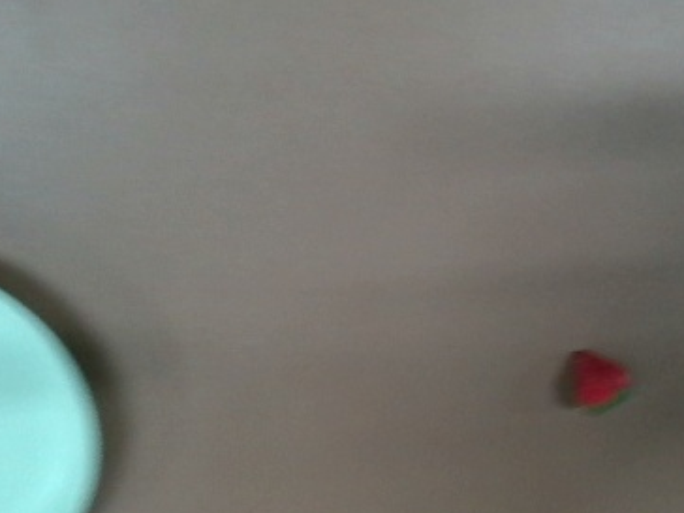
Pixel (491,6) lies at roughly 375 mm from the camera.
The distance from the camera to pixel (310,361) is 413 mm.
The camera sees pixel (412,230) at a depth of 398 mm.
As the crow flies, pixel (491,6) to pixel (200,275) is 206 mm.
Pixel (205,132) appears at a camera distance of 385 mm.
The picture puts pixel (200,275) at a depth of 401 mm.
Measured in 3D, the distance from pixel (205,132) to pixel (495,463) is 251 mm.
